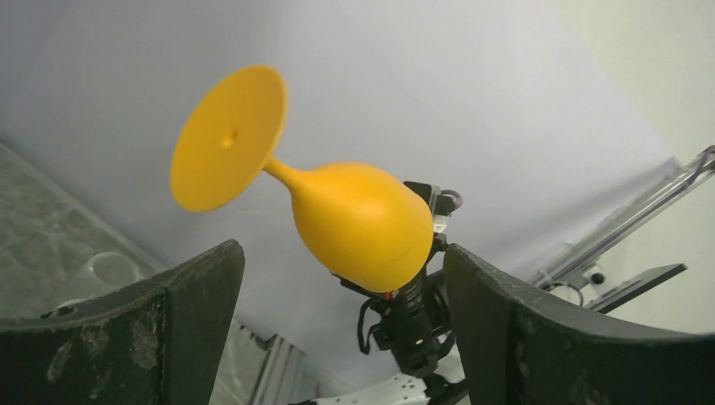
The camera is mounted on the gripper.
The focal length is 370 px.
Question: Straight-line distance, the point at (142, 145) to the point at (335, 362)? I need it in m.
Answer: roughly 0.638 m

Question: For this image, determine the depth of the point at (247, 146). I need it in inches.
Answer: roughly 5.9 in

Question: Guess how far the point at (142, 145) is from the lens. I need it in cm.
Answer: roughly 70.5 cm

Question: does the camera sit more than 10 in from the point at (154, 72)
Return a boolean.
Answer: true

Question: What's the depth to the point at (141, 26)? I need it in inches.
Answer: roughly 25.0 in

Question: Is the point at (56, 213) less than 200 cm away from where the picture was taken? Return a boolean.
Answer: true

